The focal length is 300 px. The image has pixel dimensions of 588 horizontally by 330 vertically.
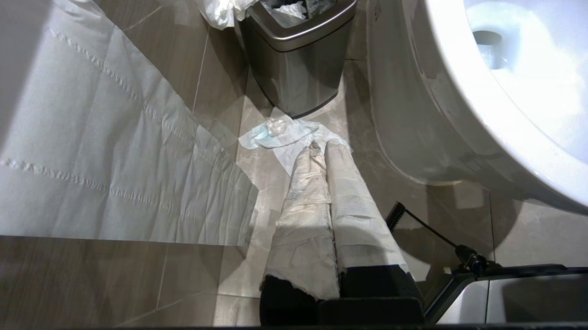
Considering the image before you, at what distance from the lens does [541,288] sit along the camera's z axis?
0.393 m

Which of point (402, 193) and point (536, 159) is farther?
point (402, 193)

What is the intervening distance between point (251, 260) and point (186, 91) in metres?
0.403

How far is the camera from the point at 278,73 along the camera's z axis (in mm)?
569

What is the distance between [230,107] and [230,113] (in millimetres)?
13

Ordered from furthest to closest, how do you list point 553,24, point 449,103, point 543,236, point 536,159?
point 543,236 > point 553,24 > point 449,103 > point 536,159

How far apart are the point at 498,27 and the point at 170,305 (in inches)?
27.06

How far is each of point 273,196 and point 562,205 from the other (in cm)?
50.2

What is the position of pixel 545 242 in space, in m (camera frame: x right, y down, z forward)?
(0.541, 0.154, 0.638)

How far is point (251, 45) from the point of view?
0.577 meters

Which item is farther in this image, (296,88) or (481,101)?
(296,88)

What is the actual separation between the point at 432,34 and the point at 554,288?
36.7 cm

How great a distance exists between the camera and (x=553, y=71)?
460 millimetres

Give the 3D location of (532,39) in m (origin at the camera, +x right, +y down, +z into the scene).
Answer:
(0.390, -0.217, 0.484)

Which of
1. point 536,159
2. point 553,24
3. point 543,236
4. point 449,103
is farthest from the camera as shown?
point 543,236

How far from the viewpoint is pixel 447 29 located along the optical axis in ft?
1.089

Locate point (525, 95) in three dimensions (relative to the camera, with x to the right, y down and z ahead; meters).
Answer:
(0.370, -0.121, 0.472)

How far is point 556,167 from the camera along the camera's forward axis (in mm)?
277

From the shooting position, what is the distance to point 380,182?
0.685m

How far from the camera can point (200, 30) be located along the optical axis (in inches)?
18.44

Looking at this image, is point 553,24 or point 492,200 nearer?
point 553,24

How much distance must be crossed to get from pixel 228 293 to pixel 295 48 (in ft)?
1.718

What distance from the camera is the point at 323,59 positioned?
0.567 metres
